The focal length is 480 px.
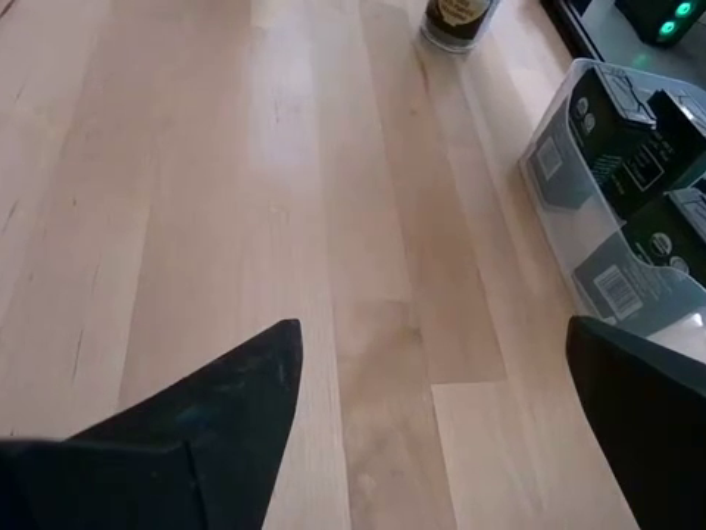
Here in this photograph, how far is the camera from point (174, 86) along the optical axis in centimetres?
31.3

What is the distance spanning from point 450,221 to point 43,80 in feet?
0.85

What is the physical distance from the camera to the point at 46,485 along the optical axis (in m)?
0.04

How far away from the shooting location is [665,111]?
31.1cm

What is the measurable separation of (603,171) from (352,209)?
17.2 cm

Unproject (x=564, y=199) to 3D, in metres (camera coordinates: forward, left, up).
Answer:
(0.311, -0.142, 0.044)

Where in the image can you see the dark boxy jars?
(650, 140)

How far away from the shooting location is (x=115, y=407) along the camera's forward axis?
0.656 ft

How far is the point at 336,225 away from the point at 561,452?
0.17 metres

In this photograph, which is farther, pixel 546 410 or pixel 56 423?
pixel 546 410

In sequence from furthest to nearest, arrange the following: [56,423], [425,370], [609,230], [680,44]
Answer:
[680,44]
[609,230]
[425,370]
[56,423]

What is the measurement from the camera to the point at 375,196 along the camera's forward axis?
1.002 feet

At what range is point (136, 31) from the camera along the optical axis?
332 mm

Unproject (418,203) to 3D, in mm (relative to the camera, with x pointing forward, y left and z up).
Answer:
(312, -44, 40)

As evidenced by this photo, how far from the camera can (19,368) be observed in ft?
0.65

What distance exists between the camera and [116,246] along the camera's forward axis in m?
0.24

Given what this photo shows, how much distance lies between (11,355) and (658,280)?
305 millimetres

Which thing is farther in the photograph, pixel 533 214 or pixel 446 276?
pixel 533 214
